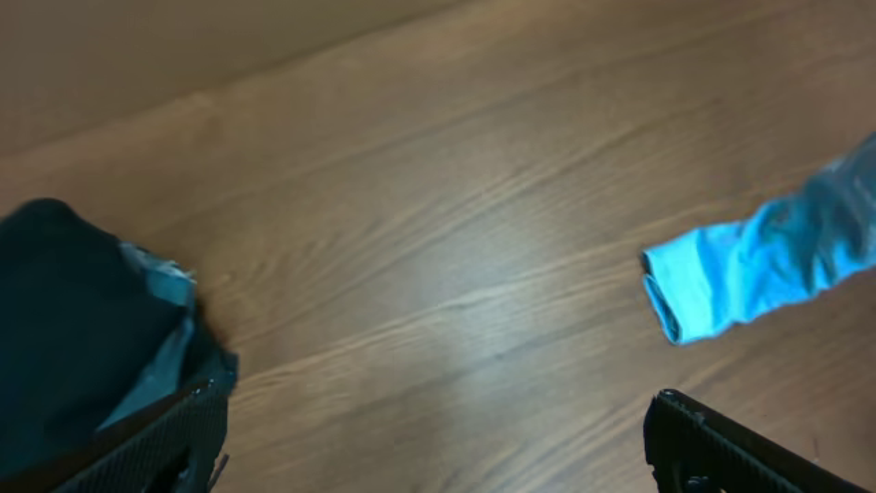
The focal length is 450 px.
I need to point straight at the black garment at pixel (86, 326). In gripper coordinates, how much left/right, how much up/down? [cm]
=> left: 25.3 cm, down: 11.8 cm
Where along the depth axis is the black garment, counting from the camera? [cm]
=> around 31.7 cm
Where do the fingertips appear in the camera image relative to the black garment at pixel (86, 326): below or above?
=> below
